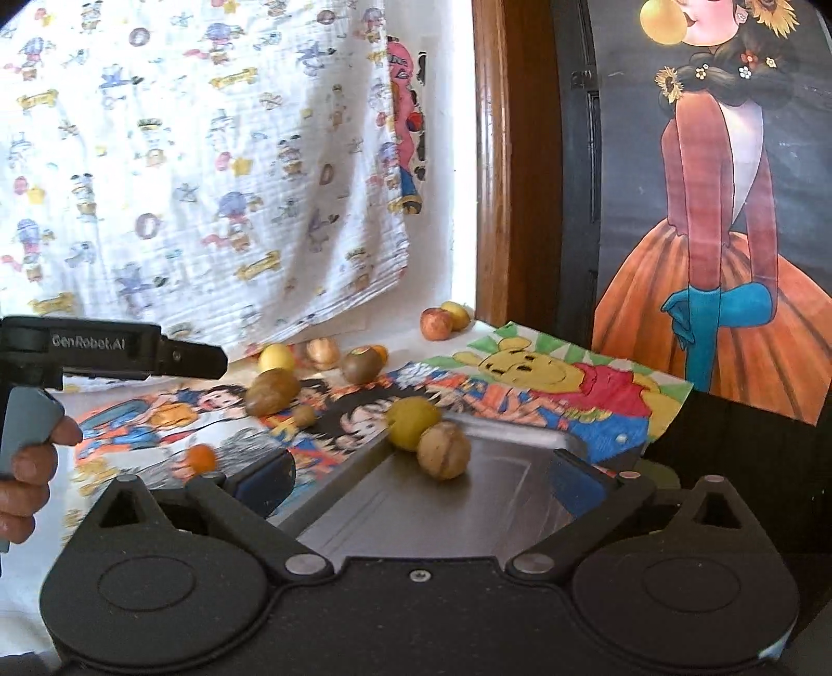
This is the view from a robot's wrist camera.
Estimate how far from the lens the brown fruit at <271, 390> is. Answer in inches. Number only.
17.1
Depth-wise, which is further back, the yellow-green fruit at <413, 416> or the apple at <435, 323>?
apple
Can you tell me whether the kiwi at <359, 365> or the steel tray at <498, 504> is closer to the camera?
steel tray
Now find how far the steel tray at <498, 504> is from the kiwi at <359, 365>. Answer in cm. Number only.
28.9
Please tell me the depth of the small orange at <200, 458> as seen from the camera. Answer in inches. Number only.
12.7
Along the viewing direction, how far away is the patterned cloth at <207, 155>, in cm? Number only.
40.8
